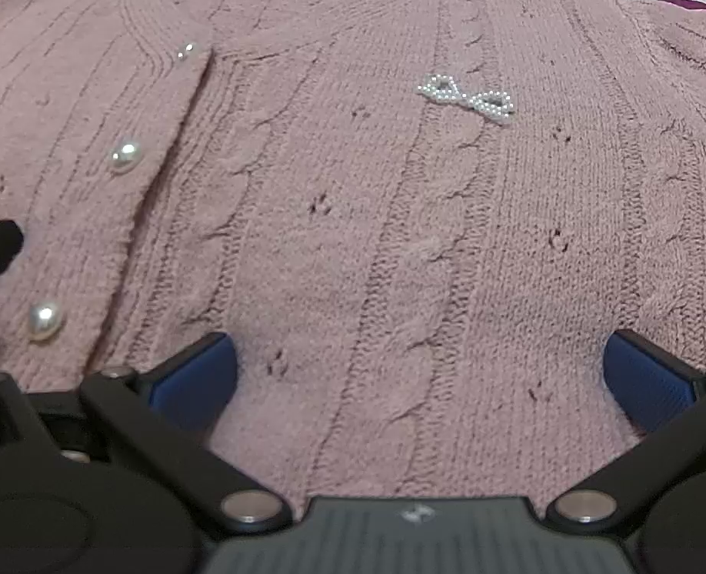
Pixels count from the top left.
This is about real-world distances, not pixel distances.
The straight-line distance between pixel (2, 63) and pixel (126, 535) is 29.1 cm.
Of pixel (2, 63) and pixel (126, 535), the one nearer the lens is pixel (126, 535).
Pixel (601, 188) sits 15.9 cm from the camera.
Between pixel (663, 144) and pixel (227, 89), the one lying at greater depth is pixel (227, 89).
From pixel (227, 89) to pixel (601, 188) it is 14.0 cm.
